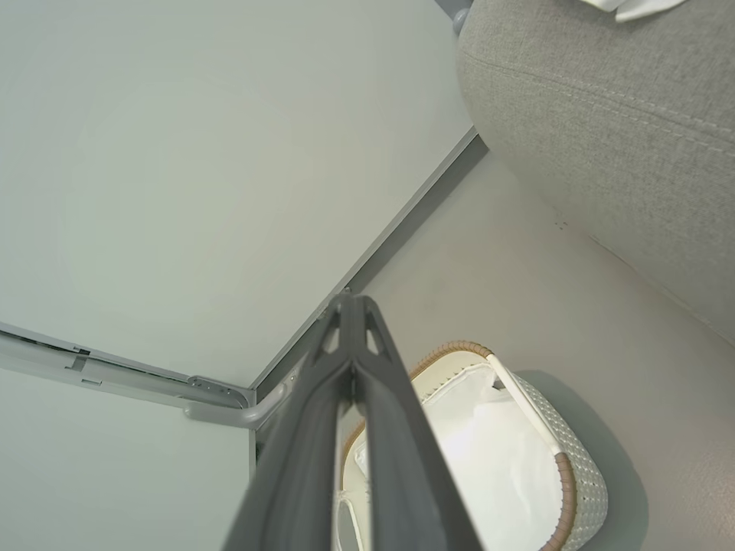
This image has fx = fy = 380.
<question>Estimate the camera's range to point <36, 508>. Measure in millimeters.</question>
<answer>526 mm or so.</answer>
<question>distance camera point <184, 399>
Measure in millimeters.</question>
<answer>It's 834 mm away.</answer>
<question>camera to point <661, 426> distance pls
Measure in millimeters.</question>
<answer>Roughly 394 mm.</answer>
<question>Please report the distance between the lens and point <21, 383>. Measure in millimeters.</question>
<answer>Its depth is about 628 mm.</answer>
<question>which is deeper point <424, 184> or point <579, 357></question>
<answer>That would be point <424, 184>.</answer>
